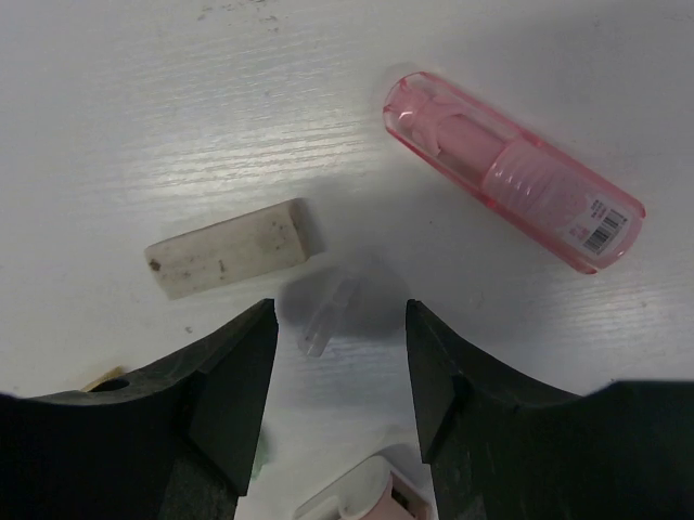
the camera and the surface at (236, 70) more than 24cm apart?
no
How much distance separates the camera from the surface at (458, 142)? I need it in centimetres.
The depth is 12.6cm.
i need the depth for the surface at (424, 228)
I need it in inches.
Roughly 5.6in.
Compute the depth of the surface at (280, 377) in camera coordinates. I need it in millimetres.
About 164mm from the camera.
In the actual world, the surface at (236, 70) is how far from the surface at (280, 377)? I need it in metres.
My estimate is 0.110m.
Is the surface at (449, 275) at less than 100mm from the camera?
no
